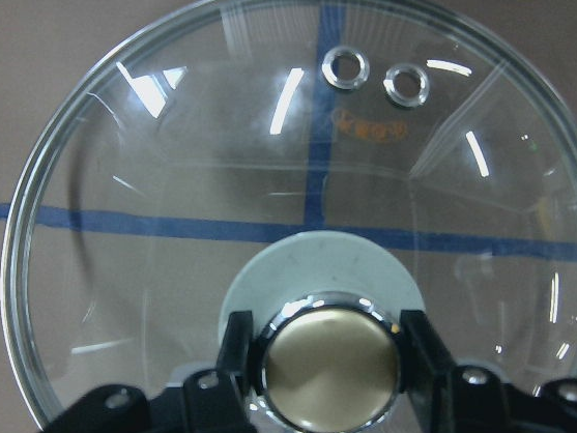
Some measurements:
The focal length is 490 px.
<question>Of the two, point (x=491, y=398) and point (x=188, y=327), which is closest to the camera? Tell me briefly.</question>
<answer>It looks like point (x=491, y=398) is nearer.</answer>
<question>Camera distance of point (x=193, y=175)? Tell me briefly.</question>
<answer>224 mm.</answer>
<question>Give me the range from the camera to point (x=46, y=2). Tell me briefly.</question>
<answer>The camera is 203 mm from point (x=46, y=2).</answer>
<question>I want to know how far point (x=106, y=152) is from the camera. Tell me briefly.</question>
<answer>It's about 220 mm away.</answer>
